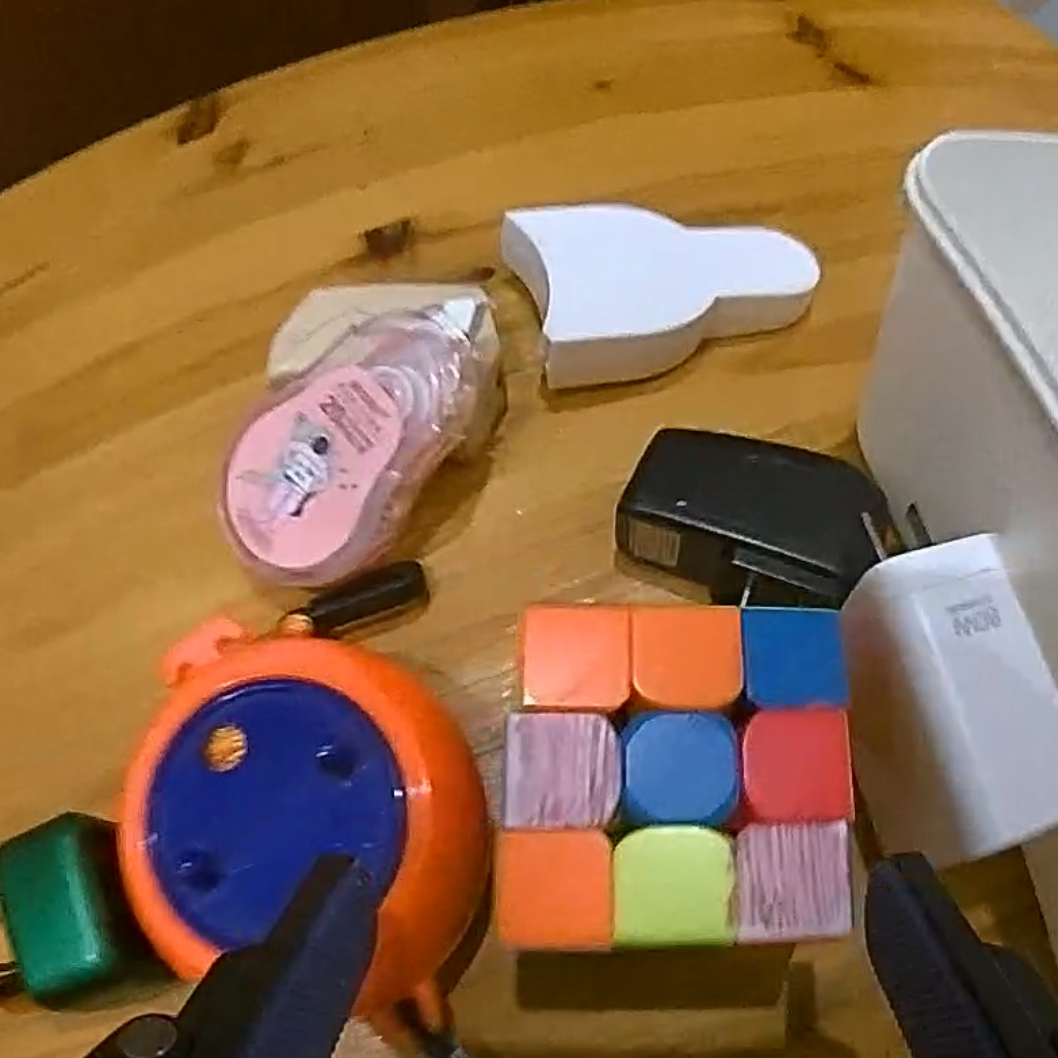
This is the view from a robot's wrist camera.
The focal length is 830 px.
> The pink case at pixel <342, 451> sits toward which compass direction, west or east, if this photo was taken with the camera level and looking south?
east
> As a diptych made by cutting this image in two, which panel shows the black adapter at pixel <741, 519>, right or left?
right
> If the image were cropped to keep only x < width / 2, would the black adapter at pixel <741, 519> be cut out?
yes
